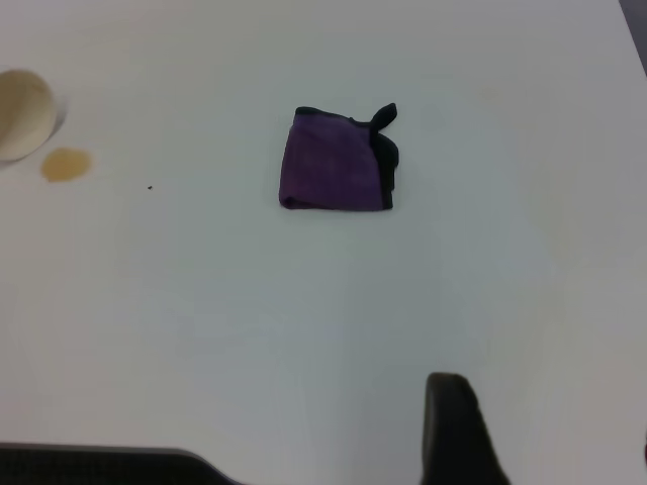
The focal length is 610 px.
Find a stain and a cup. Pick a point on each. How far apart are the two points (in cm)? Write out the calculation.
Stain: at (66, 164), depth ≈ 61.9 cm
Cup: at (27, 103), depth ≈ 63.9 cm
Difference in the image plane ≈ 8.0 cm
Depth difference = 63.9 - 61.9 = 2.0 cm
Straight-line distance = √(difference in the image plane² + depth difference²) = √(8.0² + 2.0²) = 8.2 cm
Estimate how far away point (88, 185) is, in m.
0.60
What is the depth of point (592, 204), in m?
0.60
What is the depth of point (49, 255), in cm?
56.1
